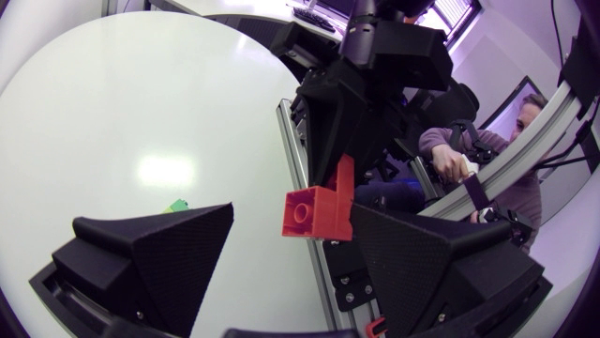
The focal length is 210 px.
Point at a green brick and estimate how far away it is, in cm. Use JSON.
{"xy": [176, 204], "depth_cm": 24.5}
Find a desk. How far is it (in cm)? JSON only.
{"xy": [141, 94], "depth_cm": 35.0}
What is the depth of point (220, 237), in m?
0.093
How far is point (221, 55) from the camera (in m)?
0.551
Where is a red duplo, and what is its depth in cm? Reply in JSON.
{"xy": [314, 208], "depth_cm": 12.7}
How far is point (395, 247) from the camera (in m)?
0.068
